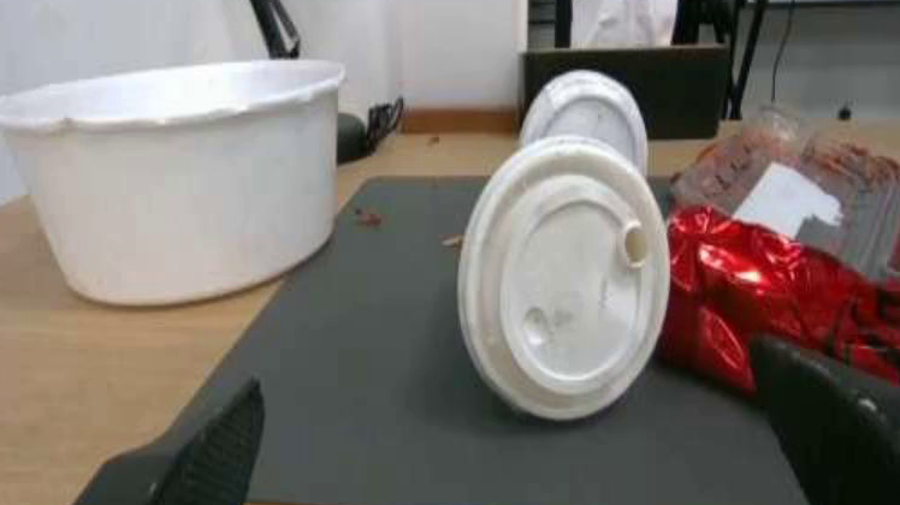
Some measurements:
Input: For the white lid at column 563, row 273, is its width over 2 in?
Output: yes
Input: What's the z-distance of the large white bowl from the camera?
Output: Roughly 13.2 in from the viewpoint.
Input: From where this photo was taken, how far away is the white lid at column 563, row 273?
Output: It's roughly 9.1 in from the lens.
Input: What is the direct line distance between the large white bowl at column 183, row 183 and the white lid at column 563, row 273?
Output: Best guess: 9.0 in.
